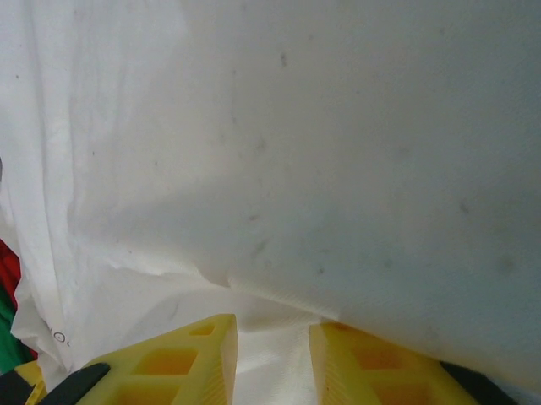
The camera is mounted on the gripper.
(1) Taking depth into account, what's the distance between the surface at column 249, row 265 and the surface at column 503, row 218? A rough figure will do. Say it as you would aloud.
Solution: seven centimetres
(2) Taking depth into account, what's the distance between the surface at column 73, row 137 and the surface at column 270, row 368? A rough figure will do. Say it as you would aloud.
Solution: sixteen centimetres
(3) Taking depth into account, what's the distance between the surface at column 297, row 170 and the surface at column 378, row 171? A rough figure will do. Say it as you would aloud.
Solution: two centimetres
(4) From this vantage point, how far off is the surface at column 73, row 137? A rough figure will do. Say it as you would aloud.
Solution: nineteen centimetres
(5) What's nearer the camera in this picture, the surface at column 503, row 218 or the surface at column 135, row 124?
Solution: the surface at column 503, row 218
